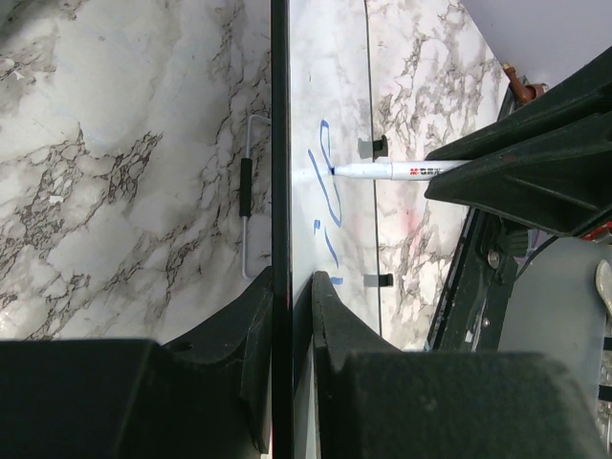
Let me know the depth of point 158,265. 28.7 cm.
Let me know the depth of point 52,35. 26.3 cm.
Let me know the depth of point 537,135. 17.4 cm.
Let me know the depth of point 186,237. 30.3 cm.
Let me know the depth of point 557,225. 19.4 cm.
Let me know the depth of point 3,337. 22.8 cm.
